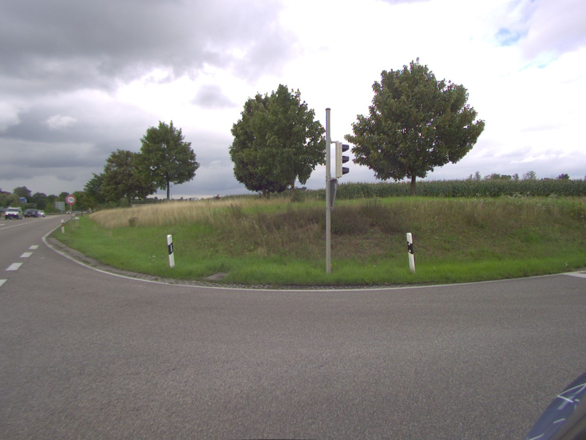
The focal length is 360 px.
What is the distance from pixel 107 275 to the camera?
27.7 ft

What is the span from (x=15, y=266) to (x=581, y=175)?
48.4 meters

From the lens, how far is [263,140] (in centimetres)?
2079

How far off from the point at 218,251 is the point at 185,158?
28.5 metres

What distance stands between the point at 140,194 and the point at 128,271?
171 feet

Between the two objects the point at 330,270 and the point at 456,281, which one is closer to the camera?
the point at 456,281

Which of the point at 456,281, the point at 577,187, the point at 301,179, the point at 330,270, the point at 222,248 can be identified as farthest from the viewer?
the point at 577,187

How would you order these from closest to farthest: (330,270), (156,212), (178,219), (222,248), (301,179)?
(330,270), (222,248), (178,219), (301,179), (156,212)

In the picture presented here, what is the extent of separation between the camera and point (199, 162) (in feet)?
131

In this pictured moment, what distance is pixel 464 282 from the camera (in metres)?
8.04

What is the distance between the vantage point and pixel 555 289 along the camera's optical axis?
7259mm

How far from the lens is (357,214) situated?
13207mm

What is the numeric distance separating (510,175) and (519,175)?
0.83m

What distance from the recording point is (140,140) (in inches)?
1460

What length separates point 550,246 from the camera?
43.5 ft

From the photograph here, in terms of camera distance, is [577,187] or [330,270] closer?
[330,270]

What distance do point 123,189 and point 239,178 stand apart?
23.3 m

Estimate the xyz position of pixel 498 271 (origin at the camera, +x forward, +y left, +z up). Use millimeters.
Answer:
(8887, -4866, -1184)

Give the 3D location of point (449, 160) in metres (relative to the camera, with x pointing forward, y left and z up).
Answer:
(25.27, -10.61, 3.90)

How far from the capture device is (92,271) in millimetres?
9036

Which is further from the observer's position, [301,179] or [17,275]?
[301,179]

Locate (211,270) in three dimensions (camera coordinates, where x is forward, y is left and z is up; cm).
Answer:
(925, 210, -124)

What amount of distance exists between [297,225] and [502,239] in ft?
24.7
